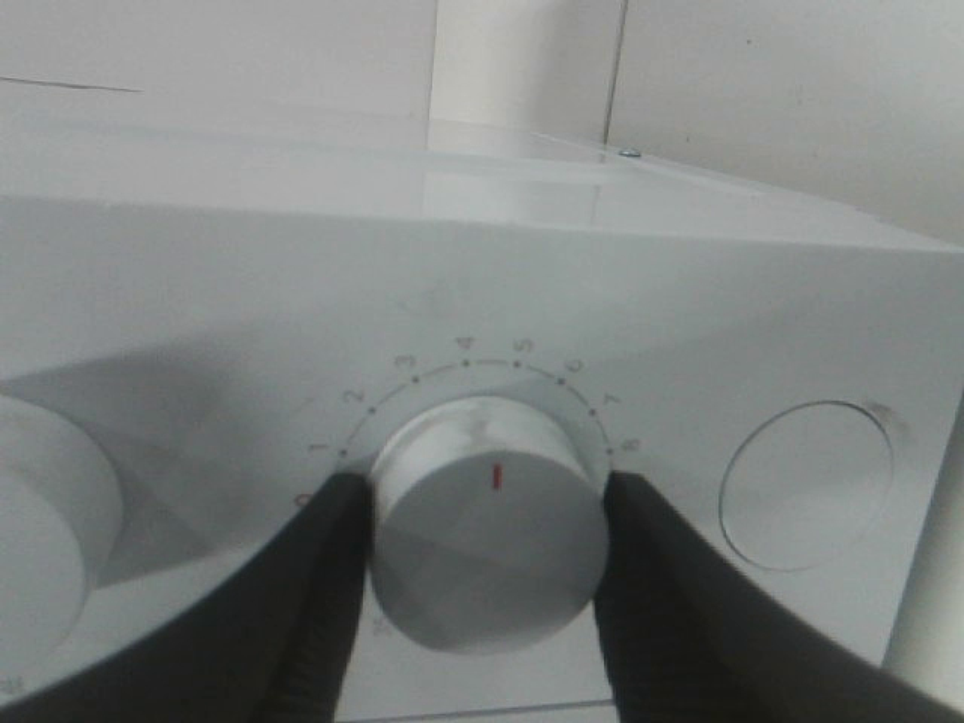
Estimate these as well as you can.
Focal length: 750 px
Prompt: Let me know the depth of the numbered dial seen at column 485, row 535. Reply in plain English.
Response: Seen from the camera, the numbered dial seen at column 485, row 535 lies at a depth of 4.3 in.

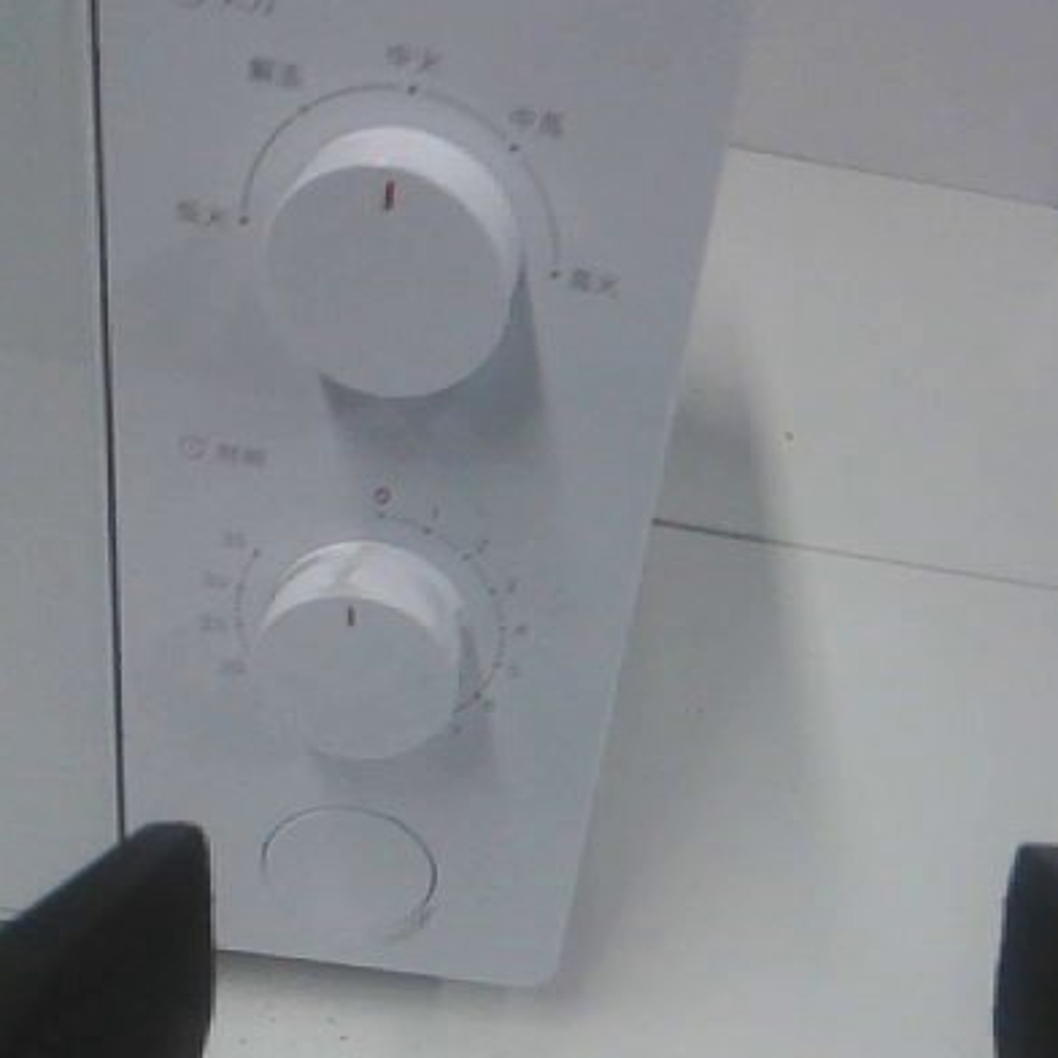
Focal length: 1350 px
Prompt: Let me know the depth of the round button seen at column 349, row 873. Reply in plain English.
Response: Seen from the camera, the round button seen at column 349, row 873 lies at a depth of 10.7 in.

